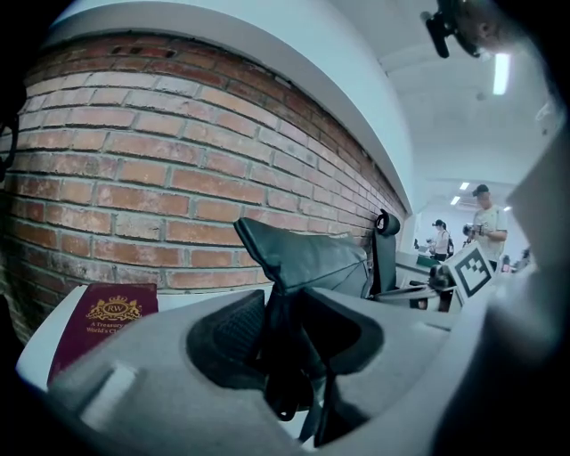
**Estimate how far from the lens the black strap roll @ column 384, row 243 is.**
75.9 cm

